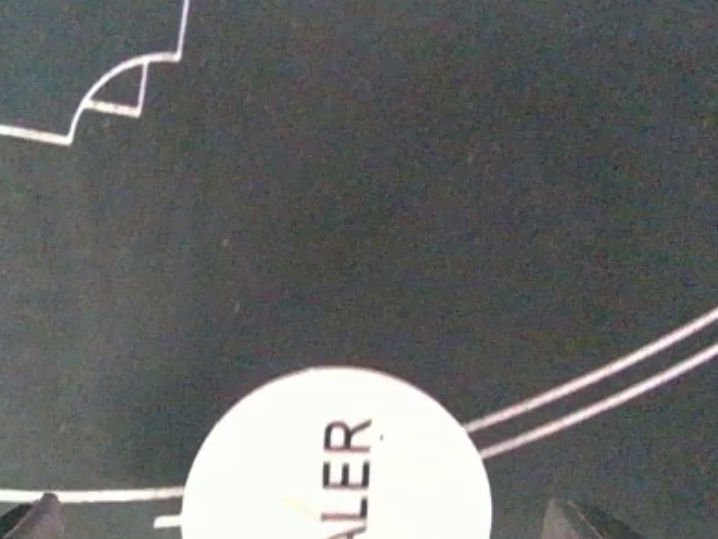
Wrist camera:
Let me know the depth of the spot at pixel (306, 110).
103 millimetres.

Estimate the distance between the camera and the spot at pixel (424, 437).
110 millimetres.

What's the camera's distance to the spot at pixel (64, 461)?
107 millimetres.

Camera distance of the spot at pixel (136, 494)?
109 millimetres.

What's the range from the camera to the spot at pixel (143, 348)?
105 millimetres.

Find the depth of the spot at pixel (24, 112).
99 millimetres.

